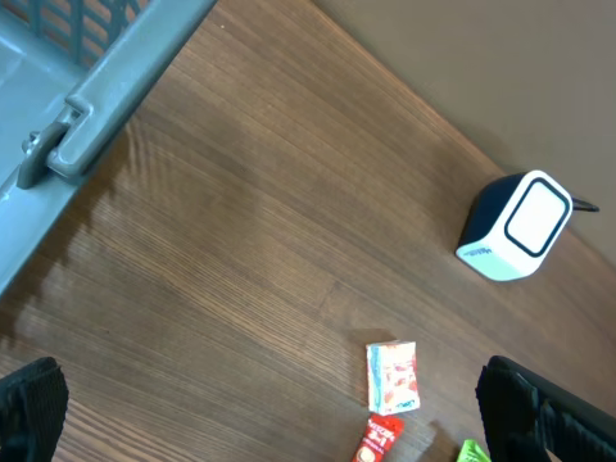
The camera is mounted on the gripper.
Would you say point (445, 30) lies more than 110 centimetres from where the camera is?

no

Is point (193, 276) more distant from the camera than 20 centimetres?

yes

How much distance lies between point (54, 91) and point (265, 258), point to point? Give it in cm. Answer in a sentence.

The distance is about 25.2 centimetres.

How far off is point (109, 312) from whoever took this picture? Give it in cm. Tell me briefly.

Somewhere near 36.0 centimetres.

Find the depth of point (54, 91). Give it in cm. Tell me briefly.

About 35.5 centimetres.

Need depth of point (526, 199) from the camera. Give it in cm. Answer in a sentence.

The camera is 51.4 centimetres from point (526, 199).

